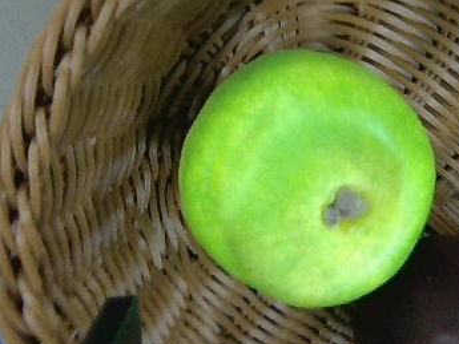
(1) Need the left-right offset of the apple at pixel <307, 170> wrt the fingertips. Measure in millimeters. No need to be exact.
Solution: Left by 4 millimetres.
(2) Is the gripper going to be short of the apple at pixel <307, 170> even after moving 40 millimetres in the direction it points? Write 1 for yes and 0 for no.
Solution: 0
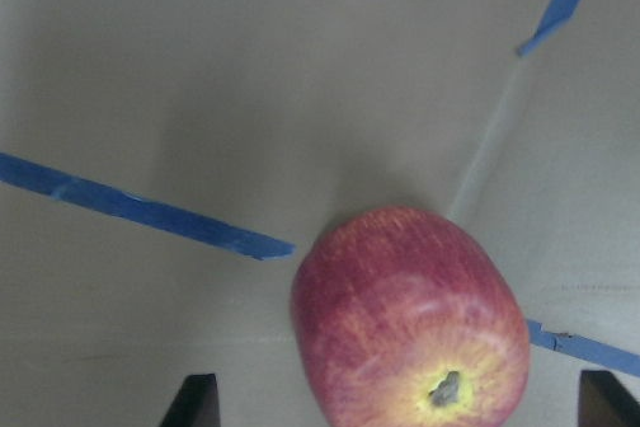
(3) Need the left-right offset of the apple wrt the fingertips. Measure in millimeters. No need to be exact.
Solution: Right by 6 millimetres.
(4) Is the gripper going to be short of the apple even after moving 24 millimetres in the direction it points? Write 1 for yes and 0 for no.
Solution: 0
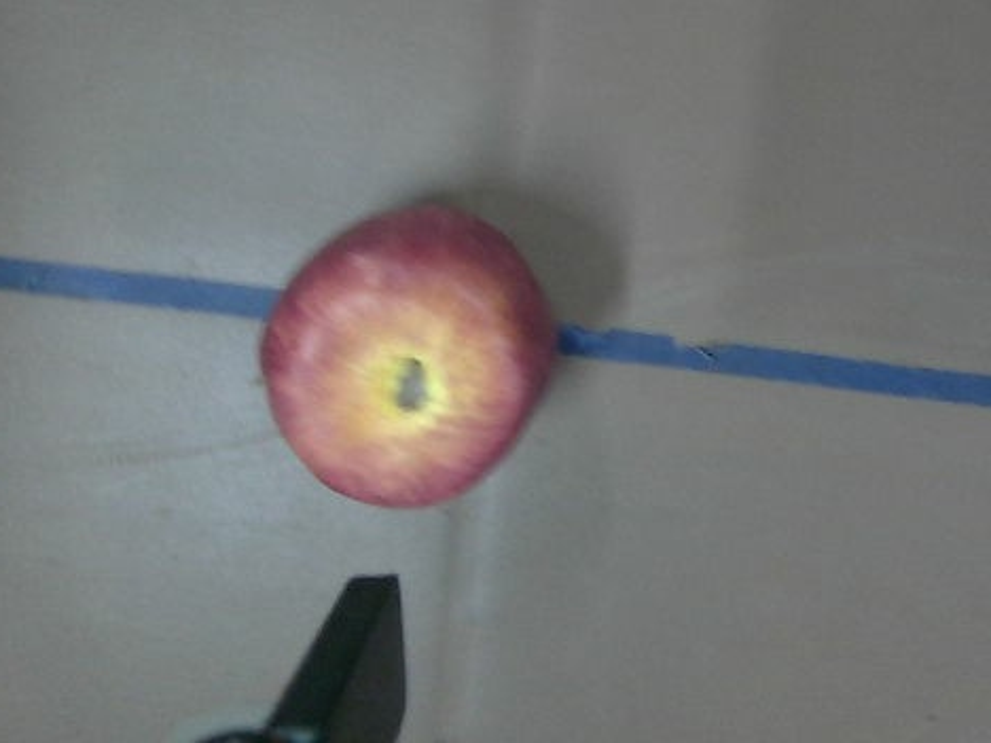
(5) Need the left-right offset of the apple wrt the fingertips. Measure in millimeters. No need to be exact.
Solution: Left by 64 millimetres.
(6) Is the gripper going to be short of the apple even after moving 50 millimetres in the direction it points? Write 1 for yes and 0 for no.
Solution: 1
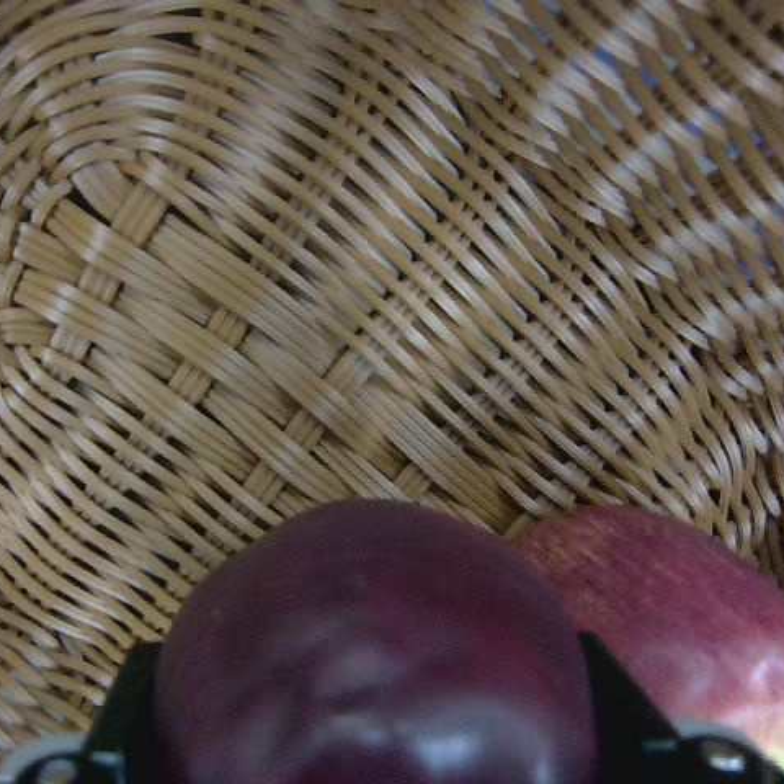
(7) Need the left-right offset of the apple at pixel <714, 641> wrt the fingertips. Measure in millimeters. No need to be exact.
Solution: Right by 69 millimetres.
